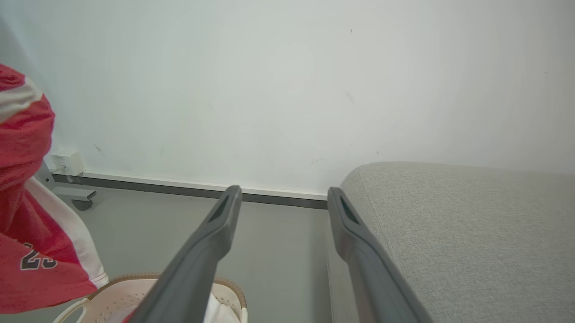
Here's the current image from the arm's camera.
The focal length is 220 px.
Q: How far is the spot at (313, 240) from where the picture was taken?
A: The camera is 73.1 centimeters from the spot at (313, 240).
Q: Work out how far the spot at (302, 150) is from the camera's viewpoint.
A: The spot at (302, 150) sits about 74.8 centimeters away.
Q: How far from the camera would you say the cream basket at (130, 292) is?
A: About 43.2 centimeters from the camera.
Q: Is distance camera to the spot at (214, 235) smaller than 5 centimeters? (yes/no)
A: No.
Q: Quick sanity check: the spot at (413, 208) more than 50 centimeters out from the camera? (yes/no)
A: No.
